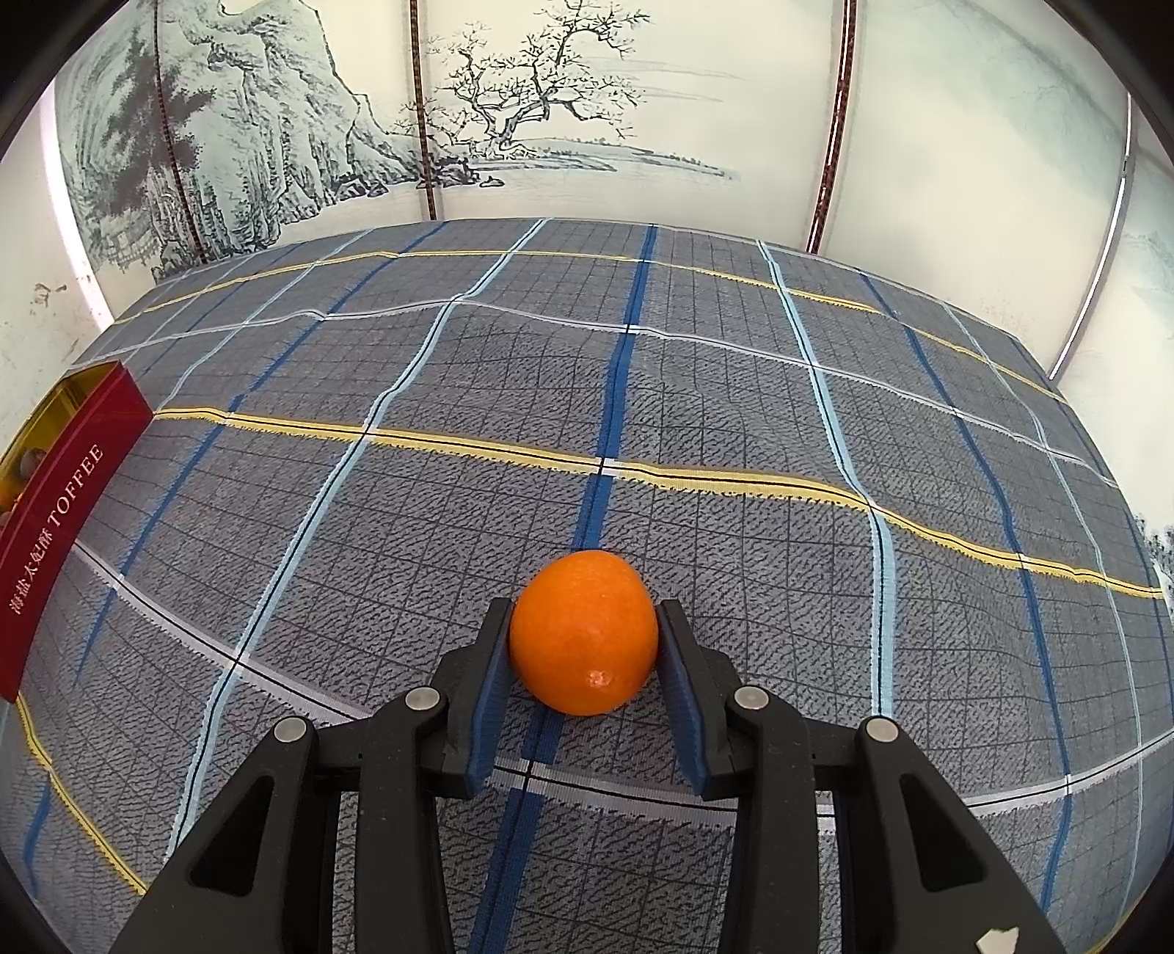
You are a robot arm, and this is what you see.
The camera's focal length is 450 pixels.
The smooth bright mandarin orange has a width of 1.4 inches.
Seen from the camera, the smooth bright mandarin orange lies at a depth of 3.7 inches.
